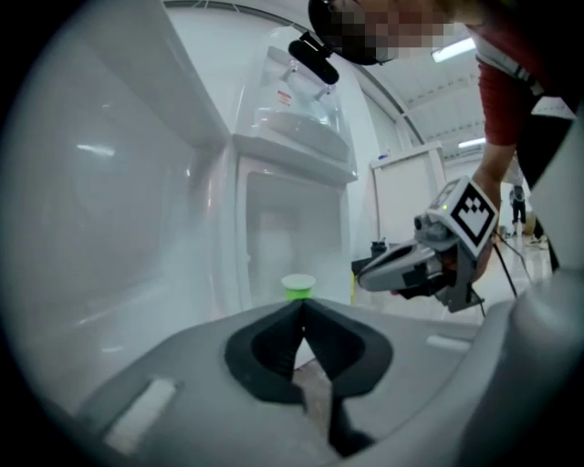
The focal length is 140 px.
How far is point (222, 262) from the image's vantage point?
0.482 feet

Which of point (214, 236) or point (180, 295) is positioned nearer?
point (180, 295)

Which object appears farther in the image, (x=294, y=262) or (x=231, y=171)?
(x=294, y=262)

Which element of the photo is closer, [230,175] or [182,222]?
[182,222]

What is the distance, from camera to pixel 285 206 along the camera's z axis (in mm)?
425

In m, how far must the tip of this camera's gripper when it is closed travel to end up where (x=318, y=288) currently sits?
0.298

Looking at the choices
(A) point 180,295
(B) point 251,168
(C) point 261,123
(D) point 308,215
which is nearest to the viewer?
(A) point 180,295

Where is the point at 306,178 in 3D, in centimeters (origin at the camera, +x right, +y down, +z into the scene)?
(2.0, -11.2, 28.6)

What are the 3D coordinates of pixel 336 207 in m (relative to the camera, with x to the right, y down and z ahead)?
(0.100, -0.057, 0.337)

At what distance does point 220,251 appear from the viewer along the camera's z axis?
0.480ft

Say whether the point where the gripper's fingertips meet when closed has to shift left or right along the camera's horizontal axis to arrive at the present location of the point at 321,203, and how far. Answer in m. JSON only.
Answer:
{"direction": "right", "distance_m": 0.059}

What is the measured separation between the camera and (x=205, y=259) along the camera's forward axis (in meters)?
0.132

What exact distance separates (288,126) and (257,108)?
0.190ft

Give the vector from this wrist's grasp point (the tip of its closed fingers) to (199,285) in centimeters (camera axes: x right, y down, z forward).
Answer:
(-11.1, 0.6, 1.2)

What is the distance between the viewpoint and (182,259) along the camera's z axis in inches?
4.31

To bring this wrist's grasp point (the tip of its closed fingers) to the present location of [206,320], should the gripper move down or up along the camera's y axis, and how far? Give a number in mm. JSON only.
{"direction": "down", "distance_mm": 48}

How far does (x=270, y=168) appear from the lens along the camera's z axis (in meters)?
0.236

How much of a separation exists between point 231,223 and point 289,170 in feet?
0.508

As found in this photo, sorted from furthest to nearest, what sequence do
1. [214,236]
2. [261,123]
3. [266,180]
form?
[266,180] → [261,123] → [214,236]

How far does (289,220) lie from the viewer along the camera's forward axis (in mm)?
435

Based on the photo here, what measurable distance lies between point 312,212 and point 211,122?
0.314 metres

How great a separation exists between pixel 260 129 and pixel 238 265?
0.683 ft

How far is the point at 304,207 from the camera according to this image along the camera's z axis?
41.0 centimetres

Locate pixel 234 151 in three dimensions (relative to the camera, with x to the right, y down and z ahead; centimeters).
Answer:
(-9.6, -12.0, 18.3)

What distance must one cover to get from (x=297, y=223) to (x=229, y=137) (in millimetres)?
315

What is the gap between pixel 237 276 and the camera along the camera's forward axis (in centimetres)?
18.4

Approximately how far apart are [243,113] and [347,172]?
25.5cm
